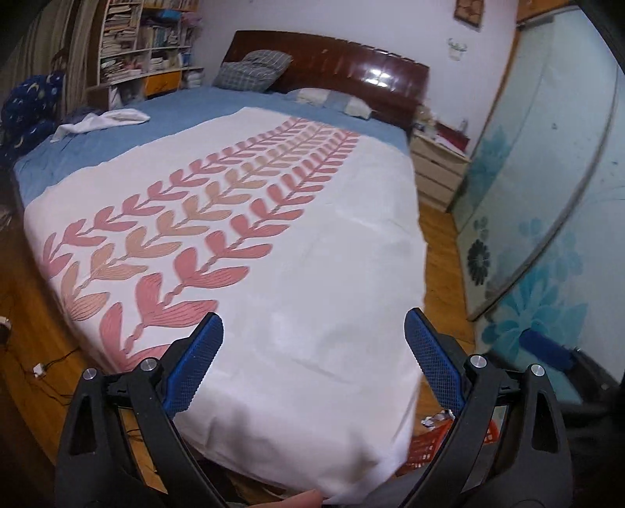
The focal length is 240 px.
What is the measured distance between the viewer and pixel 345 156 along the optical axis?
2.520 ft

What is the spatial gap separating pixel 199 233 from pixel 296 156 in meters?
0.445

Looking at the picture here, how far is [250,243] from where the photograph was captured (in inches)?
14.07

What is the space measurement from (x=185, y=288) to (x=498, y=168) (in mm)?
1733

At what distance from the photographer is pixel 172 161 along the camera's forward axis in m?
0.535

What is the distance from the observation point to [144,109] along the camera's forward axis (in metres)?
0.942

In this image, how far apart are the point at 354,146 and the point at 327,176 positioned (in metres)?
0.347

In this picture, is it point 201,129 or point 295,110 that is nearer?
point 201,129

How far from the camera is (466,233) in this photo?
4.472 ft

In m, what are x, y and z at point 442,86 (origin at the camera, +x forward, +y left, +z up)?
(1.421, -1.081, 1.355)

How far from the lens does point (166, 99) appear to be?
45.01 inches

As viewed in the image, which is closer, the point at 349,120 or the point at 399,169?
the point at 399,169

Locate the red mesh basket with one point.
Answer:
(426, 442)

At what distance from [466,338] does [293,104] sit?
1.658m

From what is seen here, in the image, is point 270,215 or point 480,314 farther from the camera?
point 480,314

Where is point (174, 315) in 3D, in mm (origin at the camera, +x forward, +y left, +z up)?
(213, 143, -67)

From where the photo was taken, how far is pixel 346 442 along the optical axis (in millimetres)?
163

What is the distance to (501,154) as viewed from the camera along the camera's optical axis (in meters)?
1.126
